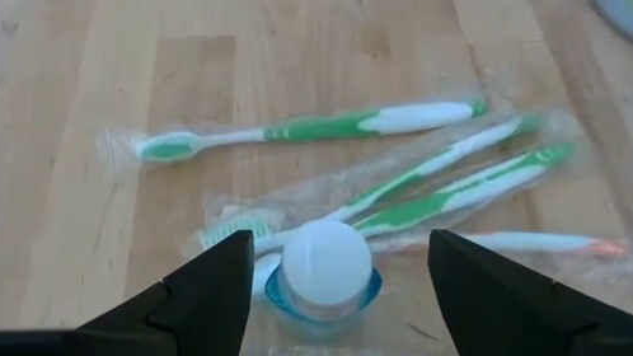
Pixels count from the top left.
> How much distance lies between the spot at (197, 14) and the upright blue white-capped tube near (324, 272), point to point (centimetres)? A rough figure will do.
21 cm
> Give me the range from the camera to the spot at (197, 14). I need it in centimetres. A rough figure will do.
26 cm
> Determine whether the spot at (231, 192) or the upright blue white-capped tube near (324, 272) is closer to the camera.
The upright blue white-capped tube near (324, 272)
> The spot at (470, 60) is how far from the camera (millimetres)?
241 mm
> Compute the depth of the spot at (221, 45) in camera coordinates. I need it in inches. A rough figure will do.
10 in
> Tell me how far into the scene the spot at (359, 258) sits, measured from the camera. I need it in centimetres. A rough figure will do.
10 cm
